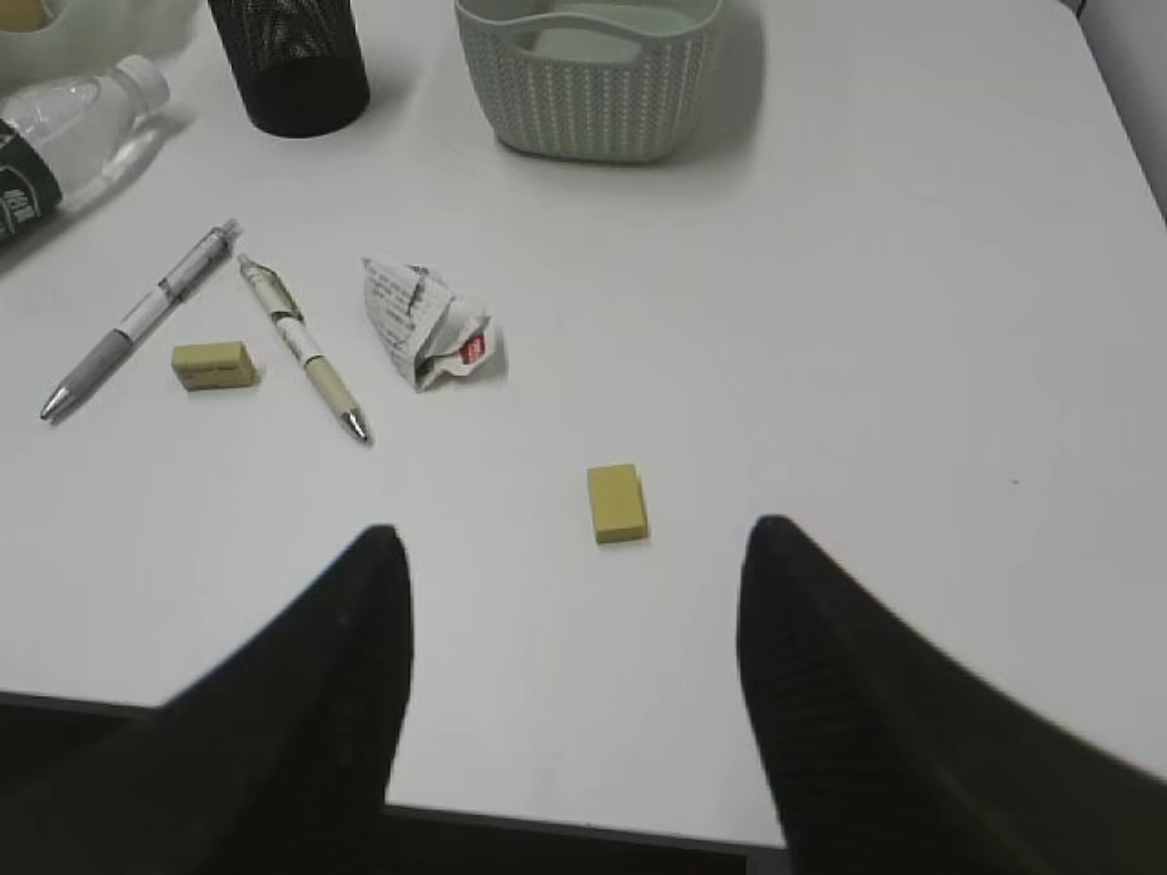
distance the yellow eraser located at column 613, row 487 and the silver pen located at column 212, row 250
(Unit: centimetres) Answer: about 26 centimeters
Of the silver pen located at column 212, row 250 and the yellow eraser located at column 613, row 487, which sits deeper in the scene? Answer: the silver pen
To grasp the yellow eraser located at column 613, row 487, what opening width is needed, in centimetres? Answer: about 2 centimeters
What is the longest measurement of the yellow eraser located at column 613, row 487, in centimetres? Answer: about 3 centimeters
